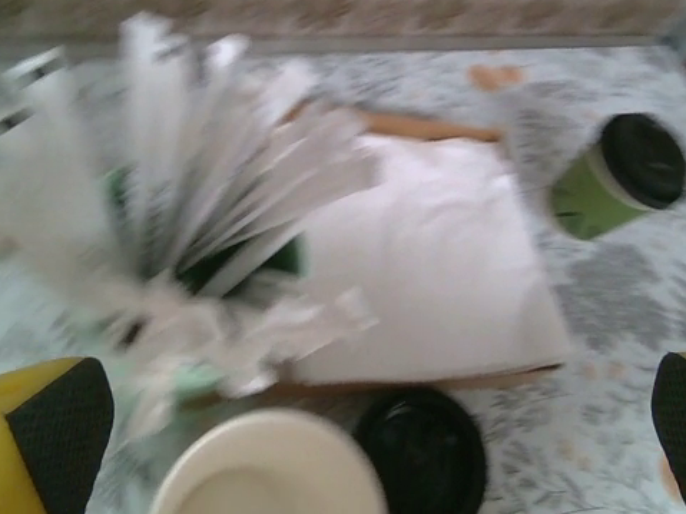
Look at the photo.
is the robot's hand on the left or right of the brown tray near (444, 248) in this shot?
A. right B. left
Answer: B.
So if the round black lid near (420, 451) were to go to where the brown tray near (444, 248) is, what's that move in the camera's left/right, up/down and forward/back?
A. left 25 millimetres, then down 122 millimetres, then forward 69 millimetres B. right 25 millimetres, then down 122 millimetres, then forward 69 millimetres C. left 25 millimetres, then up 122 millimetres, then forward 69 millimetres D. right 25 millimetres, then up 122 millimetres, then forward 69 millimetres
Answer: D.
